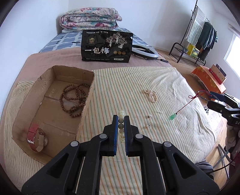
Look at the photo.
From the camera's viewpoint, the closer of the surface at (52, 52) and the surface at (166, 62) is the surface at (52, 52).
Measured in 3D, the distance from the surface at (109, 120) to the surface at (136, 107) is 94 mm.
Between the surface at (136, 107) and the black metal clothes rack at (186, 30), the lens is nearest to the surface at (136, 107).
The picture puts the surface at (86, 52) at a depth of 364 mm.
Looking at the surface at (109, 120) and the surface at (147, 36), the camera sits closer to the surface at (109, 120).
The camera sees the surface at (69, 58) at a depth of 390 mm.
